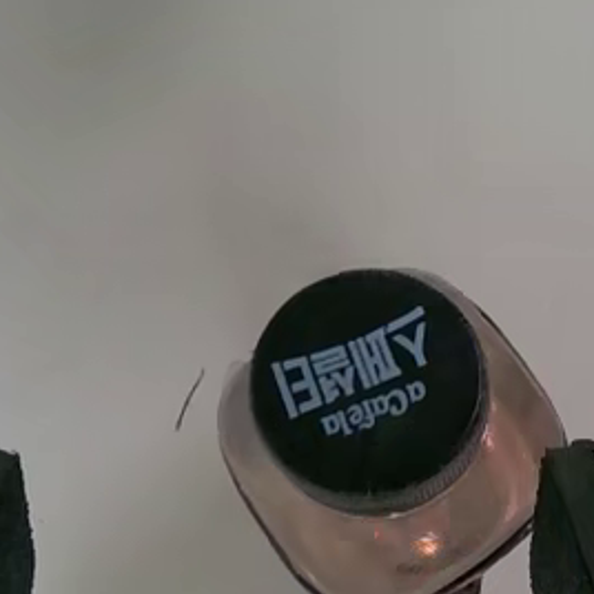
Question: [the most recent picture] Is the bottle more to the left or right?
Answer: right

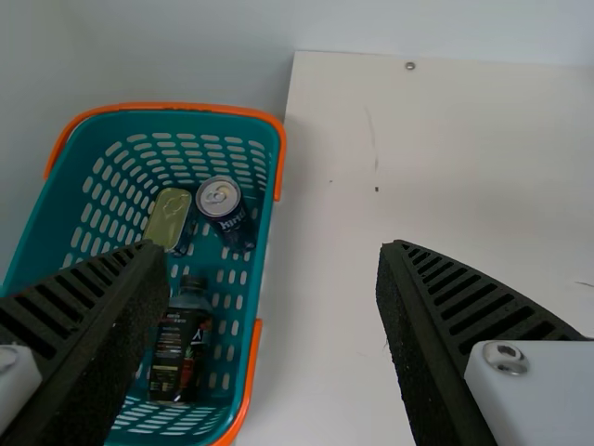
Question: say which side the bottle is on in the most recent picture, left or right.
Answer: left

